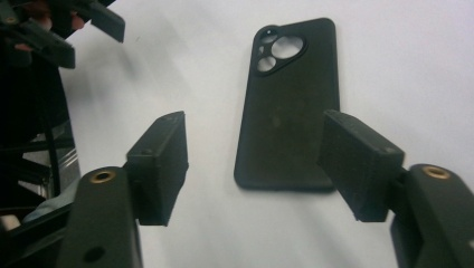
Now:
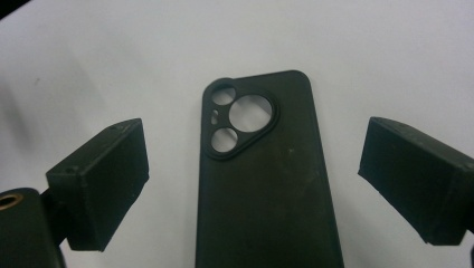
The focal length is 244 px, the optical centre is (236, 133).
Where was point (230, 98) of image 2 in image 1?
[273, 38]
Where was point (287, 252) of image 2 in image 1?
[301, 127]
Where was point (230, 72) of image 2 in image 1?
[277, 20]
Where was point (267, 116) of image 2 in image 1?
[298, 48]
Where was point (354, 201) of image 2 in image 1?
[356, 102]
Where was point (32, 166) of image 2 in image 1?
[136, 88]
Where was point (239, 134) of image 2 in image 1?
[276, 60]
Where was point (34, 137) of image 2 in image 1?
[137, 72]
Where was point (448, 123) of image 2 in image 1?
[444, 49]
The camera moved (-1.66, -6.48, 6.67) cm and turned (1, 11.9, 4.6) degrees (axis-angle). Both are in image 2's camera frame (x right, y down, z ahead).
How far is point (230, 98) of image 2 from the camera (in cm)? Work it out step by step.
In image 1: (273, 38)
Lens distortion: small
Without the rotation = (273, 38) rotated by (-1, -11.9, -4.6) degrees = (215, 43)
Parallax in y = 43 - 98 = -55 px
Pixels from centre = 43 - 133 = -90 px
Depth = (focal length · move down - pixels from centre · move ahead) / parallax = (244 · (-6.48) - (-90) · 6.67) / (-55) = (-1581.12 - (-600.3)) / (-55) = -980.82 / (-55) = 17.8 cm
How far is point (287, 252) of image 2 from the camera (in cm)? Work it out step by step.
In image 1: (301, 127)
Lens distortion: small
Without the rotation = (301, 127) rotated by (-1, -11.9, -4.6) degrees = (248, 128)
Parallax in y = 128 - 252 = -124 px
Pixels from centre = 128 - 133 = -5 px
Depth = (focal length · move down - pixels from centre · move ahead) / parallax = (244 · (-6.48) - (-5) · 6.67) / (-124) = (-1581.12 - (-33.35)) / (-124) = -1547.77 / (-124) = 12.5 cm
